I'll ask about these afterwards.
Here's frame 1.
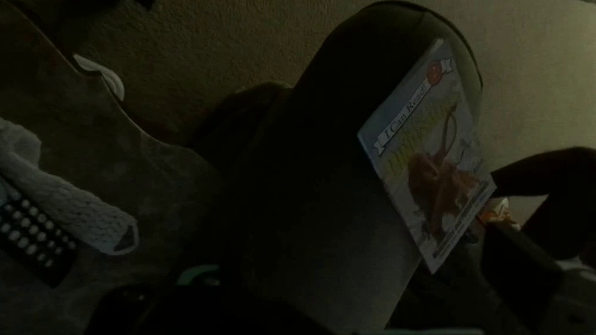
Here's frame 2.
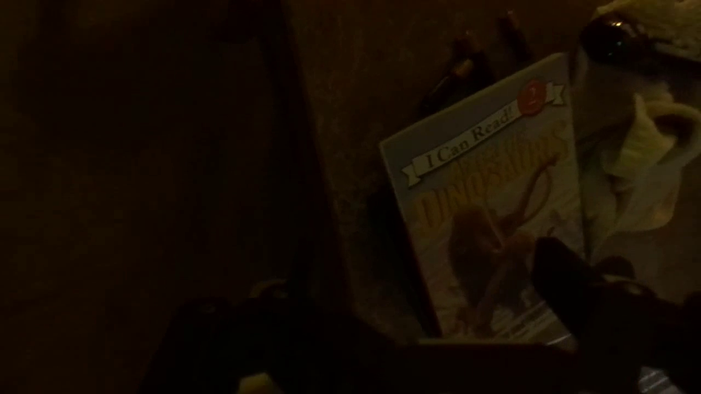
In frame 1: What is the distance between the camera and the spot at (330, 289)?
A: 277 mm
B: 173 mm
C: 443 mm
C: 443 mm
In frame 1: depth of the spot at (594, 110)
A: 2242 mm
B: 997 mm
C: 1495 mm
A: 2242 mm
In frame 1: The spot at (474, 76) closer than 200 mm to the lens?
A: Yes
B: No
B: No
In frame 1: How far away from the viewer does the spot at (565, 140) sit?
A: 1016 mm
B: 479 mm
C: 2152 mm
C: 2152 mm
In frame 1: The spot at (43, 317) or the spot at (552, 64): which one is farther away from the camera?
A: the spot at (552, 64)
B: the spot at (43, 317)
A: the spot at (552, 64)
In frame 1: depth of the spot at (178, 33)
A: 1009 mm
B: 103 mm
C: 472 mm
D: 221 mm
A: 1009 mm
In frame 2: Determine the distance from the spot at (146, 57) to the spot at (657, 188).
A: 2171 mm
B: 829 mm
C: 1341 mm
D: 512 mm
B: 829 mm
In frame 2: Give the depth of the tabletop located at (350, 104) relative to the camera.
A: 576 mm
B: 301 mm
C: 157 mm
B: 301 mm
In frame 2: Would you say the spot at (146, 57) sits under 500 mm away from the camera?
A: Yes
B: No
B: No
